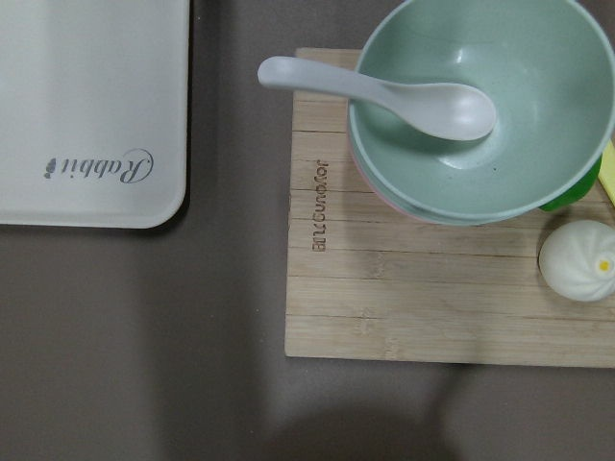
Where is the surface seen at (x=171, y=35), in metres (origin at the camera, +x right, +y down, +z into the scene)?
(-0.109, -0.155, 0.354)

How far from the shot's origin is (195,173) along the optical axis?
1.170ft

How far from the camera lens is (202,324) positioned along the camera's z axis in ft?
1.181

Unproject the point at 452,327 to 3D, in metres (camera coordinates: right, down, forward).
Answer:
(0.113, 0.077, 0.349)

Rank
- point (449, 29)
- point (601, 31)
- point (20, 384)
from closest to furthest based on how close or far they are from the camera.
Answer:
point (601, 31) < point (449, 29) < point (20, 384)

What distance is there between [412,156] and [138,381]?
0.913 feet

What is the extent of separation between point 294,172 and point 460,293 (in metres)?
0.161

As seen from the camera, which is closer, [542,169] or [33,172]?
[542,169]

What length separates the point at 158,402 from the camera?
0.362 meters

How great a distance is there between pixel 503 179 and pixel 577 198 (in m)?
0.080

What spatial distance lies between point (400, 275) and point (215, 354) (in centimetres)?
16.2

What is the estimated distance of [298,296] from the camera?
348 mm

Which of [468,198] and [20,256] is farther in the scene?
[20,256]

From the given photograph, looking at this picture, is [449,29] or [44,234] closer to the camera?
[449,29]

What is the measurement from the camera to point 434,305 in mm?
349

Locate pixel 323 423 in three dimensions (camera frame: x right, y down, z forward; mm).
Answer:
(12, 158, 361)

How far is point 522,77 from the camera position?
0.270m

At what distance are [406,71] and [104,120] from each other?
239mm

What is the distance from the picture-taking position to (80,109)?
35.6 centimetres

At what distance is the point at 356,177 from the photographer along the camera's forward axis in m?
0.343

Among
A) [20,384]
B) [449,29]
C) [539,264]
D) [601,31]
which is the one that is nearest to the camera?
[601,31]

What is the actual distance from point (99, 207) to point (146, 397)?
159 mm

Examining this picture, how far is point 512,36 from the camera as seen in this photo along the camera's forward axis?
26.2 cm
